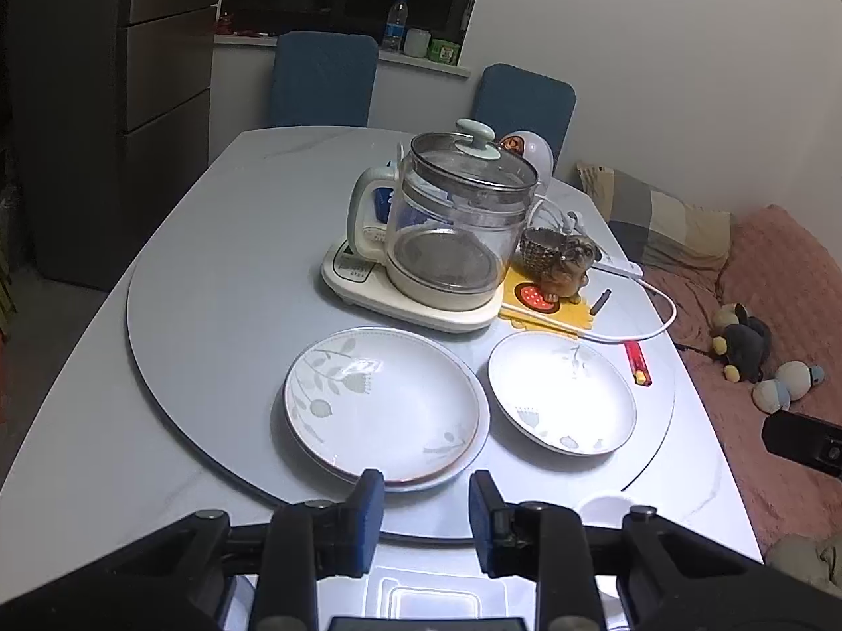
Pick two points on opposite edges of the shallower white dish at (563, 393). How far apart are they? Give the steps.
Actual span ≈ 18.5 cm
Edge pixels: (495, 348), (627, 439)
Span in pixels = sqrt((627 - 495)^2 + (439 - 348)^2) = 160 px
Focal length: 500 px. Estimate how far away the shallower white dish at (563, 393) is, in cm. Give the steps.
Depth = focal length * actual span / span in pixels = 500 * 18.5 / 160 = 57.8 cm
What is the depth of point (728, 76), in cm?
145.9
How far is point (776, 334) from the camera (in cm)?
147.3
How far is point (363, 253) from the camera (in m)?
0.592
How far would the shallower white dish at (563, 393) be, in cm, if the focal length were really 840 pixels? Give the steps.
Depth = focal length * actual span / span in pixels = 840 * 18.5 / 160 = 97.1 cm
